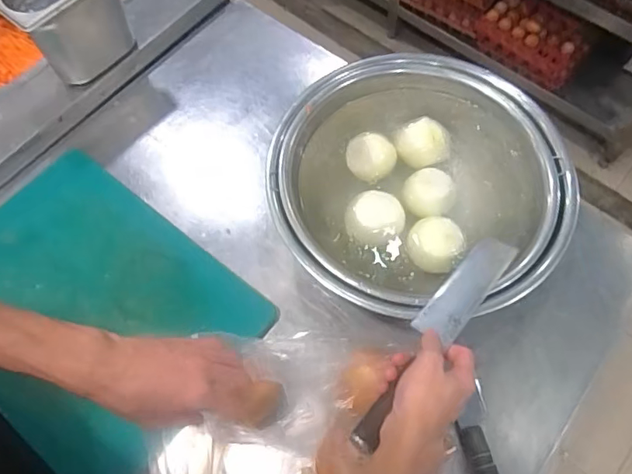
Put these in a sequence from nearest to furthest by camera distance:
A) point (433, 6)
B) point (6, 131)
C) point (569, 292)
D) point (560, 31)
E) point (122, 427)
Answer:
1. point (122, 427)
2. point (569, 292)
3. point (6, 131)
4. point (560, 31)
5. point (433, 6)

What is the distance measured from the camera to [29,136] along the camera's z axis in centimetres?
74.8

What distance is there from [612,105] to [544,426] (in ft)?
4.246

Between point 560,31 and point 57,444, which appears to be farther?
point 560,31

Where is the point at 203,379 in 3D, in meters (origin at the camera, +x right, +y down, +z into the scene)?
(-0.098, 0.123, 0.449)

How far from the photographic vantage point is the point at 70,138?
76.6 centimetres

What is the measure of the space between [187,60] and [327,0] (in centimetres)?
130.7

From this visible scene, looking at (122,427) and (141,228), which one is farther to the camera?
(141,228)

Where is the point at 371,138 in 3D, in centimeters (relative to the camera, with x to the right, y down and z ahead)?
(7.5, -13.3, 70.3)

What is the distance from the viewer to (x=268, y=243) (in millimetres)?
713

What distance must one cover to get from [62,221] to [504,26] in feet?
4.601

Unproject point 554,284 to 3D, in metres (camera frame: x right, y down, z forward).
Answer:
(0.310, 0.061, 0.673)

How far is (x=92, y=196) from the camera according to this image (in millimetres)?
724

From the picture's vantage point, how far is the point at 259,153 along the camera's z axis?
77.4cm

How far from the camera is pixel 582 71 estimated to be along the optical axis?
1.568 meters

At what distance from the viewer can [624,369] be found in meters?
1.364

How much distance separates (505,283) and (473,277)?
0.035m

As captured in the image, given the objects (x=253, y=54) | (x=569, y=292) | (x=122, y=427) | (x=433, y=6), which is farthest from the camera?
(x=433, y=6)

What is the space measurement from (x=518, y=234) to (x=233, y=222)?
0.373m

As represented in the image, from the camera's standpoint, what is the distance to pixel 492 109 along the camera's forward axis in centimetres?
69.5

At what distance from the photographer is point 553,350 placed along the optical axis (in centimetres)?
65.1

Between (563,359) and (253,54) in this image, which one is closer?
(563,359)

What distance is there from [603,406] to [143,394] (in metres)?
1.315
